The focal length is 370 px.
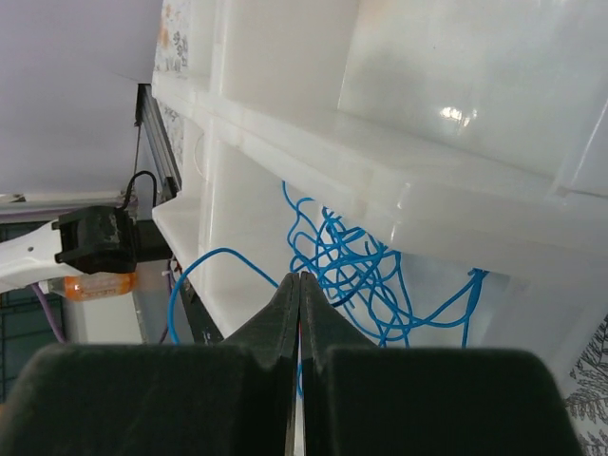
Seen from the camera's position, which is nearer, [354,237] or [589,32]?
[589,32]

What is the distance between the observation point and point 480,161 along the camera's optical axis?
0.146 m

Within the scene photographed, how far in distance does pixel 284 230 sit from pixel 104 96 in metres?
0.599

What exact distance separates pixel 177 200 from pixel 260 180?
179 mm

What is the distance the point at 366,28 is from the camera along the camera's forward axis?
0.207 m

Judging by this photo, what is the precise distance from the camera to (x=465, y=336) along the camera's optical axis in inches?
6.77

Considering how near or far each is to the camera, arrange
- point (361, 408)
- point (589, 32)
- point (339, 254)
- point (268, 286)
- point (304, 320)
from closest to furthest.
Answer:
point (361, 408) < point (304, 320) < point (589, 32) < point (339, 254) < point (268, 286)

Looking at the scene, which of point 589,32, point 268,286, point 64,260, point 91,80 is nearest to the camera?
point 589,32

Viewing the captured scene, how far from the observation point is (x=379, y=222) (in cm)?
10.9

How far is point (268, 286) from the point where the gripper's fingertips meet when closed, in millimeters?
115

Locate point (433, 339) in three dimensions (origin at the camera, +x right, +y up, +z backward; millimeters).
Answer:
(66, -55, -189)

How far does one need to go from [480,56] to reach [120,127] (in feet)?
2.417

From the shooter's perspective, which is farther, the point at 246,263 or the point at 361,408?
the point at 246,263

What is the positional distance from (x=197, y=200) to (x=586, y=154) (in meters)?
0.333

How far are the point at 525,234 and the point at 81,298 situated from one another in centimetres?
92.6

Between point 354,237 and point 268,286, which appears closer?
point 354,237

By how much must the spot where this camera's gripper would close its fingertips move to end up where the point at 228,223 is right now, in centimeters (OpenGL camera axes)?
(-4.4, 2.4, -7.5)

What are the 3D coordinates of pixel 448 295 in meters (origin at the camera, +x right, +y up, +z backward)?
(0.070, -0.031, -0.180)

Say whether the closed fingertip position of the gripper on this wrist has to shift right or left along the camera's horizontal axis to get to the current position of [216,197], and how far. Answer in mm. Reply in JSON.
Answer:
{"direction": "left", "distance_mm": 49}

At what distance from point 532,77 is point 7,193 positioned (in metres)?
0.901

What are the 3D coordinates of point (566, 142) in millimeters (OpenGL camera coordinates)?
(95, 32, -134)

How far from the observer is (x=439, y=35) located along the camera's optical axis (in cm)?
17.1

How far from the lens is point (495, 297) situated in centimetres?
16.0

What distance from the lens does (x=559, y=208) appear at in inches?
3.79

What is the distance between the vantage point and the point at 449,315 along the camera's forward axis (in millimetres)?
180

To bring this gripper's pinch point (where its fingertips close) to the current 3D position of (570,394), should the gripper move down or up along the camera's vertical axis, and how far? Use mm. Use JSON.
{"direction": "down", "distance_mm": 43}

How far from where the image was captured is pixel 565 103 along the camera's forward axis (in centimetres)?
13.3
